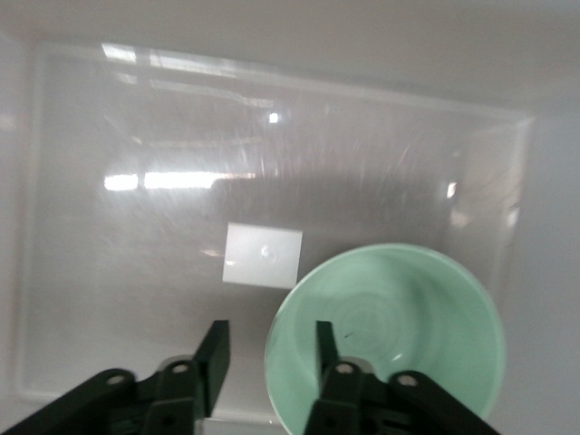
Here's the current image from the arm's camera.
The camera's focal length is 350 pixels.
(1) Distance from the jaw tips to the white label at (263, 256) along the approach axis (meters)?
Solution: 0.053 m
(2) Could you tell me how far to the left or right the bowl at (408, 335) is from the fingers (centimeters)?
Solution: 8.4 cm right
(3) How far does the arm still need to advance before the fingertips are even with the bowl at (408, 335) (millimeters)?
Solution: 58 mm
